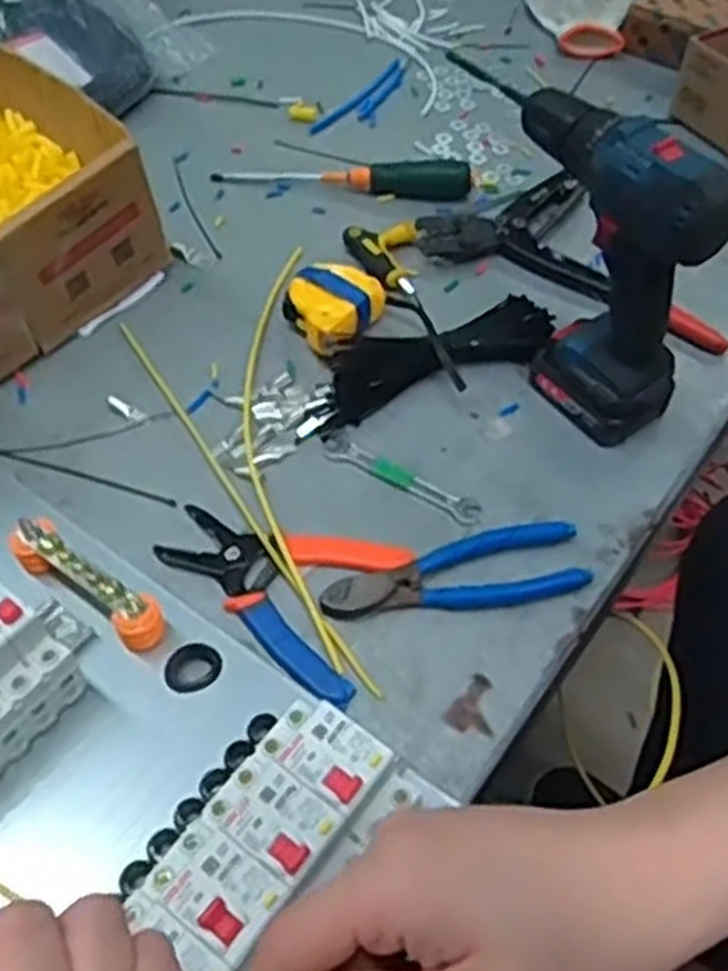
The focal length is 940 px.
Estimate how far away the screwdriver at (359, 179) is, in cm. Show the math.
Edge pixels: (211, 179), (473, 179)
Real span parallel to the image plane ≈ 23.1 cm
Span in pixels = 473 − 211 = 262 px
Depth = focal length × real span / span in pixels = 940 × 23.1 / 262 = 82.9 cm
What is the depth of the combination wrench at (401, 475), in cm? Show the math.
Edge pixels: (325, 440), (481, 517)
Real span parallel to the image plane ≈ 11.6 cm
Span in pixels = √((481 − 325)² + (517 − 440)²) = 174 px
Depth = focal length × real span / span in pixels = 940 × 11.6 / 174 = 62.7 cm
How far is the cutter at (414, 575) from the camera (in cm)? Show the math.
Edge pixels: (325, 613), (586, 570)
Real span parallel to the image plane ≈ 16.3 cm
Span in pixels = √((586 − 325)² + (613 − 570)²) = 265 px
Depth = focal length × real span / span in pixels = 940 × 16.3 / 265 = 57.8 cm
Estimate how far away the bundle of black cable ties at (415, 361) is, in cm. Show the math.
Edge pixels: (300, 423), (555, 329)
Real span parallel to the image plane ≈ 20.0 cm
Span in pixels = √((555 − 300)² + (423 − 329)²) = 272 px
Depth = focal length × real span / span in pixels = 940 × 20.0 / 272 = 69.1 cm
